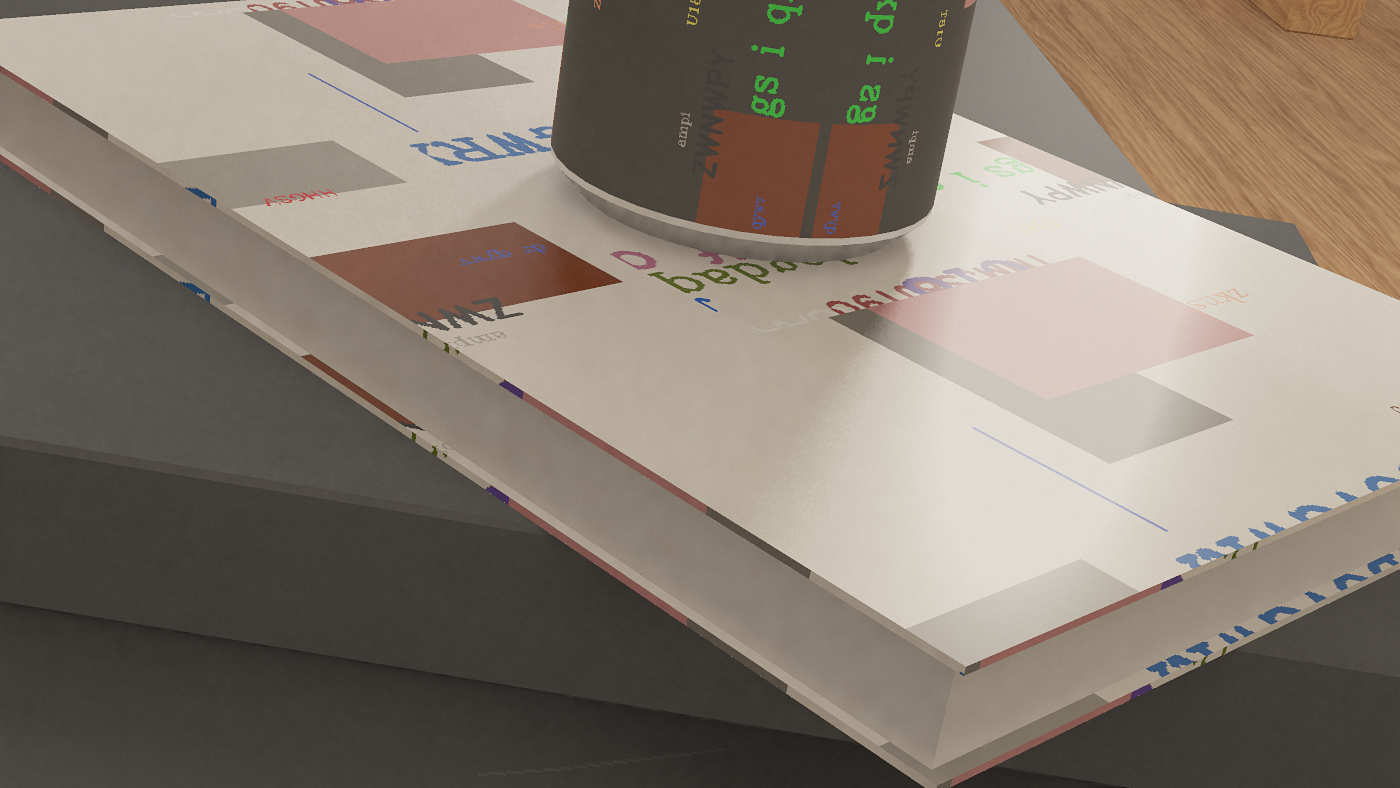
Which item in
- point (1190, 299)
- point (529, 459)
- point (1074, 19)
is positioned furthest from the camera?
point (1074, 19)

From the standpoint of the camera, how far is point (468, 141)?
1.004 feet

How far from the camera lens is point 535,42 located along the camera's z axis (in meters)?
0.356

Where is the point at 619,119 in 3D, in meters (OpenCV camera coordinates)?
(-0.010, -0.035, 0.276)

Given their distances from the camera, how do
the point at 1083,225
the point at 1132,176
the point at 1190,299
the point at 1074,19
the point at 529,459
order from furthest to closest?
the point at 1074,19 > the point at 1132,176 > the point at 1083,225 > the point at 1190,299 > the point at 529,459

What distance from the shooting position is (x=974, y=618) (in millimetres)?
204

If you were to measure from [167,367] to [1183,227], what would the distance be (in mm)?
150

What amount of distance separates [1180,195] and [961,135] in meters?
2.318

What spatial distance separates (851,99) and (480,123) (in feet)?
0.220

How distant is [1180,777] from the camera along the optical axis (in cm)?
24.4

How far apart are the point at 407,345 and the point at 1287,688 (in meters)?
0.106

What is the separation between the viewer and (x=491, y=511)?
0.238 metres

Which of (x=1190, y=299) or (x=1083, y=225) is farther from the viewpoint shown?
(x=1083, y=225)

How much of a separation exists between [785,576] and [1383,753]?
7.6 centimetres

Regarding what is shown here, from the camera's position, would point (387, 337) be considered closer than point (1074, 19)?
Yes

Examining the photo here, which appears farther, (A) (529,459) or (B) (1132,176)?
(B) (1132,176)

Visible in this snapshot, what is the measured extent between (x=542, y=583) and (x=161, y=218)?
8.2 centimetres

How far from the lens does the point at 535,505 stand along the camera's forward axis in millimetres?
239

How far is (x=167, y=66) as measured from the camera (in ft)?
1.036

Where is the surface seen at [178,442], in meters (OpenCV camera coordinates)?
(-0.058, 0.005, 0.241)

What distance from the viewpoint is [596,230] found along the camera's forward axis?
11.10 inches

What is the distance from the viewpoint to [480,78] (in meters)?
0.334

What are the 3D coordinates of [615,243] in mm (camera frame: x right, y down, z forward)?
(-11, -19, 279)
